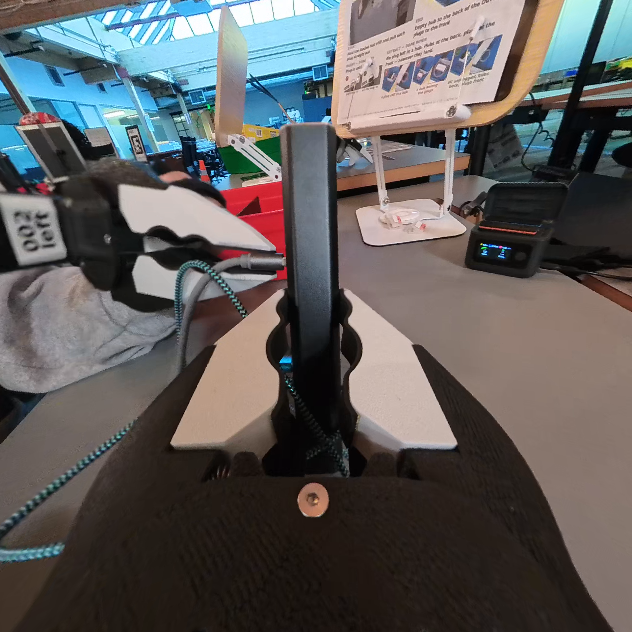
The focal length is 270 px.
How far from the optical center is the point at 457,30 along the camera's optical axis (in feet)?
1.096

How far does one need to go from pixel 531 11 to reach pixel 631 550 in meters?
0.470

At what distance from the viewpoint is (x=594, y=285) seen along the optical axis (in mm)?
282

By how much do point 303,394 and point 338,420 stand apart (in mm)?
23

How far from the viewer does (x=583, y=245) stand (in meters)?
0.351

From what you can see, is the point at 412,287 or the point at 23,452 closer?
the point at 23,452

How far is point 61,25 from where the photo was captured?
480.8cm

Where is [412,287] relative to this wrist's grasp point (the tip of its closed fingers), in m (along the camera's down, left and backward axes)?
(-0.023, -0.121, -0.179)

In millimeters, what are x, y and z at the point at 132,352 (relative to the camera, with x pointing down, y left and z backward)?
(42, 211, -305)

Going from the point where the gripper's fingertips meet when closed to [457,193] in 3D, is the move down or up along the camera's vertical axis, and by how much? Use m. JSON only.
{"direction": "up", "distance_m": 0.268}

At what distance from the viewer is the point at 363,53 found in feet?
1.432

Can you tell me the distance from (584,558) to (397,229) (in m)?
0.445

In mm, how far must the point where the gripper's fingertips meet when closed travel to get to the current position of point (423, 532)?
120

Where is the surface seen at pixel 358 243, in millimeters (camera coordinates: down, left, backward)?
(-129, -76, -468)

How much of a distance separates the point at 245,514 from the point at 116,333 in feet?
1.023

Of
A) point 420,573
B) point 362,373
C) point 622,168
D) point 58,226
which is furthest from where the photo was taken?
point 622,168

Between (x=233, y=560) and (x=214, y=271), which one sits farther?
(x=214, y=271)

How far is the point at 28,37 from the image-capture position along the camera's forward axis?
4641mm

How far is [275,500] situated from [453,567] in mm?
31

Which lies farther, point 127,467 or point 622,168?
point 622,168

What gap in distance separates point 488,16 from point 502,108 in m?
0.103

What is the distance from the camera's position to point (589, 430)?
17.0 cm

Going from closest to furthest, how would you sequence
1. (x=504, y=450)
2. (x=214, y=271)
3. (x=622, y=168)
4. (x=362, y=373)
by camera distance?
(x=504, y=450) < (x=362, y=373) < (x=214, y=271) < (x=622, y=168)

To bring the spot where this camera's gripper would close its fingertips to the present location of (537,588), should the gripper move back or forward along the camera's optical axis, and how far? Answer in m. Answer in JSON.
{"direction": "back", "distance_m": 0.113}

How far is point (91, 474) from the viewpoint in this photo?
19.8 cm

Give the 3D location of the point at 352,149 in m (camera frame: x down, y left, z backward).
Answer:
(-0.495, -0.108, -0.791)

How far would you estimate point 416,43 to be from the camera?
0.373 m
